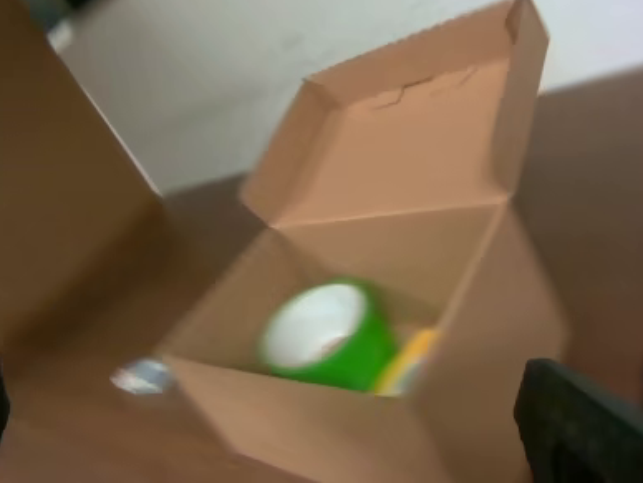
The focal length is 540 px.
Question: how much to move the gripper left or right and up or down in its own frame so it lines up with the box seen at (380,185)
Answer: Right by 3 in and down by 4 in

